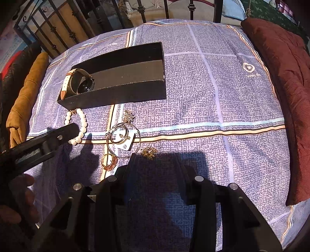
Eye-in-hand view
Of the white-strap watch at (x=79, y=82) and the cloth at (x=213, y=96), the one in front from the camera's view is the cloth.
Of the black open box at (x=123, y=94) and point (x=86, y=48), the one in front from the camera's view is the black open box at (x=123, y=94).
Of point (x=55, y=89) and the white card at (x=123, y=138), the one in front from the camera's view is the white card at (x=123, y=138).
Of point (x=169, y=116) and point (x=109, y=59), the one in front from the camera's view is point (x=169, y=116).
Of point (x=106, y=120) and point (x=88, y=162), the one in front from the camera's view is point (x=88, y=162).
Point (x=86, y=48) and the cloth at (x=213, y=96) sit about 396 millimeters from each other.
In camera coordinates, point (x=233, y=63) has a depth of 176 millimeters.
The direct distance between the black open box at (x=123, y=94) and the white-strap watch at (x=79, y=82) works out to 152 millimeters.
